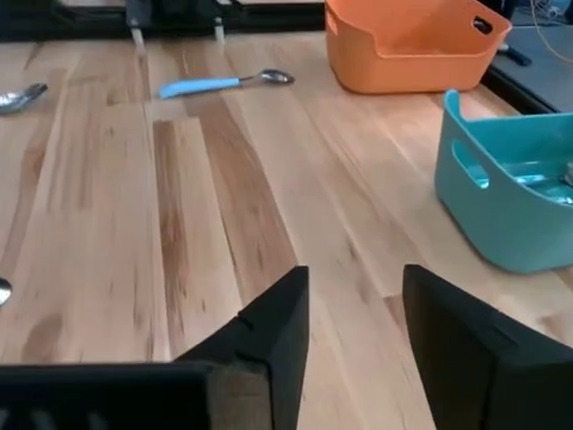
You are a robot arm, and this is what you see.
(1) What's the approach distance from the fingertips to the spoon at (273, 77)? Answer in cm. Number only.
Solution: 39.2
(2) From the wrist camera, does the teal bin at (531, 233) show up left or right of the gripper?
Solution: right
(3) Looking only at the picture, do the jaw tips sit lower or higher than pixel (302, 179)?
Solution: lower
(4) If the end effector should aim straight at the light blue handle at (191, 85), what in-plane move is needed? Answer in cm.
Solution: left by 15.3, then up by 4.1
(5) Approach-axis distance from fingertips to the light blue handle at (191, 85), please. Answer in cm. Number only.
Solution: 34.7
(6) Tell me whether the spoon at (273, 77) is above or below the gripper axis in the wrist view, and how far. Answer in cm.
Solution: up by 4.9
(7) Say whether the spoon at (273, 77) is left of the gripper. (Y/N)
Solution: Y
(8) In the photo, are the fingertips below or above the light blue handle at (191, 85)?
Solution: below
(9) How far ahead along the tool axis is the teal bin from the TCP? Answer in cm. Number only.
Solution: 12.8
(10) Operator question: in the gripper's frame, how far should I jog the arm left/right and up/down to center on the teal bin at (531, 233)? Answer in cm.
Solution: right by 12.1, then down by 4.0
